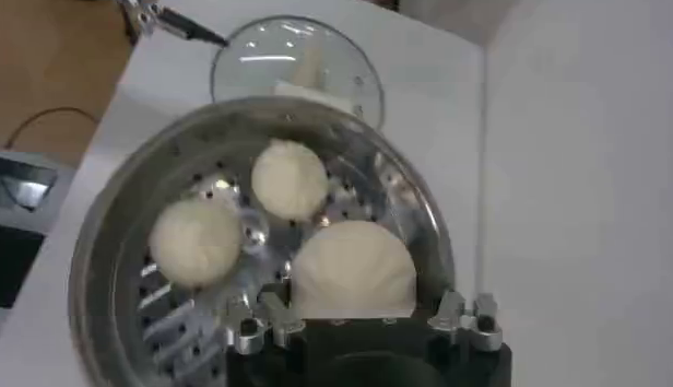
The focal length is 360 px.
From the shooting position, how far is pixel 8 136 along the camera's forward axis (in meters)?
1.126

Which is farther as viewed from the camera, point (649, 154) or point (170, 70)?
point (170, 70)

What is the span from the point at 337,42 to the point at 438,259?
0.474m

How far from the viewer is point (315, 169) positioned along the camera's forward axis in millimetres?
349

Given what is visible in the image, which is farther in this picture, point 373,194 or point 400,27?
point 400,27

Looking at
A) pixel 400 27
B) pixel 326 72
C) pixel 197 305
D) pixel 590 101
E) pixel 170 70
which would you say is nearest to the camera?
pixel 197 305

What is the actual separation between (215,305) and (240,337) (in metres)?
0.221

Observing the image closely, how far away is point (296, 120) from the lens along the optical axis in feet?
1.133

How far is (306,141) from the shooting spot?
14.79 inches

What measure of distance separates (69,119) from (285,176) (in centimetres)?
121.7

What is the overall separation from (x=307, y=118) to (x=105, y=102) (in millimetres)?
1199

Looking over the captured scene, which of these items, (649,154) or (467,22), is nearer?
(649,154)

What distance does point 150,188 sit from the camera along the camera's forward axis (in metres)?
0.325

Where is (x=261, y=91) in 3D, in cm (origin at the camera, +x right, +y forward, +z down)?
(-12.1, 58.0, -16.5)

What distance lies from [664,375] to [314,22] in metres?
0.662

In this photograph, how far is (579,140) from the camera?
17.23 inches

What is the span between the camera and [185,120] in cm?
28.8

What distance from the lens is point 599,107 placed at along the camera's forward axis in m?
0.422

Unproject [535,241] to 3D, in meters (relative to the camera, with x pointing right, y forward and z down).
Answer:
(0.264, 0.466, 0.063)

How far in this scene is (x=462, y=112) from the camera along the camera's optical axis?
0.666 metres

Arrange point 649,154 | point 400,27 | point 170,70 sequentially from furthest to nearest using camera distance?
1. point 400,27
2. point 170,70
3. point 649,154

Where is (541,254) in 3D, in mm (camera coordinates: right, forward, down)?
(261, 449, 77)

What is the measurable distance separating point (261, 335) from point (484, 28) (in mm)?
843
